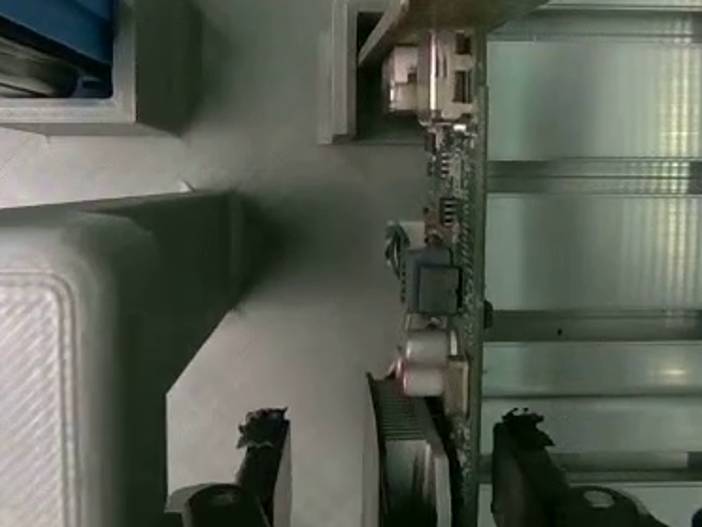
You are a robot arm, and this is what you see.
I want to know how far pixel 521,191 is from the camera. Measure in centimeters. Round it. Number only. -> 20
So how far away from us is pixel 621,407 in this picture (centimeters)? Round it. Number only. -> 20
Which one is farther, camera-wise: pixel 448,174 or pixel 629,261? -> pixel 629,261
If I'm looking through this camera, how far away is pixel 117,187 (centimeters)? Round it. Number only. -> 19
